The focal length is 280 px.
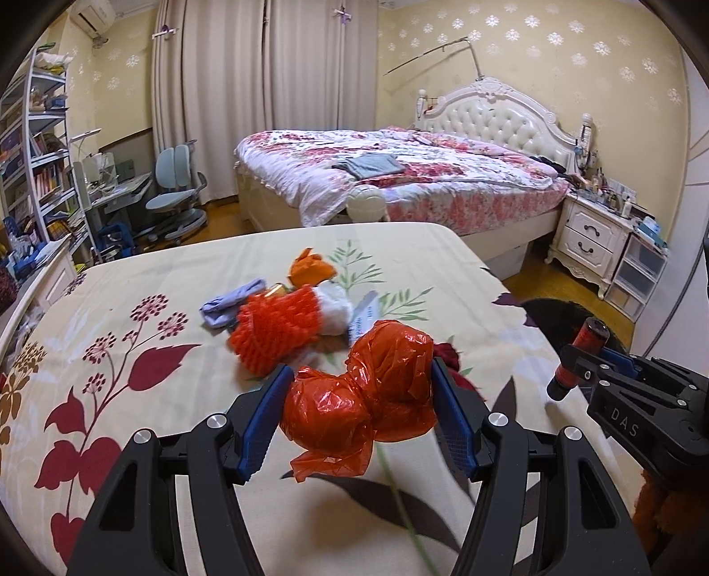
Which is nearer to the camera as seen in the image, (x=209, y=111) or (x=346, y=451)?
(x=346, y=451)

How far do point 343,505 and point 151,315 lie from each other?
0.939ft

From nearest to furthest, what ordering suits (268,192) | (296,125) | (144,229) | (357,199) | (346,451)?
1. (346,451)
2. (357,199)
3. (268,192)
4. (144,229)
5. (296,125)

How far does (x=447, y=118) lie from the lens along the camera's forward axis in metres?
2.271

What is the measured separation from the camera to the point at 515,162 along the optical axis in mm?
1377

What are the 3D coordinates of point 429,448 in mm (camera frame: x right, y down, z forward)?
(50, 105, 154)

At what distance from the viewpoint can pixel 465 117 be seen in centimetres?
209.9

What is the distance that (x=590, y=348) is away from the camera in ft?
0.436

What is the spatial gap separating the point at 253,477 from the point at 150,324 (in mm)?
216

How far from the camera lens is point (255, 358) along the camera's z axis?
0.598ft

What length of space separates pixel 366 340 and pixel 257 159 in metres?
1.409

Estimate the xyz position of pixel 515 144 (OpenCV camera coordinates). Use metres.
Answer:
(1.340, -1.219, 1.781)

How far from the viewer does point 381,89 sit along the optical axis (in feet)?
9.031

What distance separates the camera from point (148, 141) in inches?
70.51

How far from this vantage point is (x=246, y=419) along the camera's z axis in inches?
2.85

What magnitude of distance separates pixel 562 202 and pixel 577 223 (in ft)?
0.570

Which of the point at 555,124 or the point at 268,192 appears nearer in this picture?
the point at 268,192
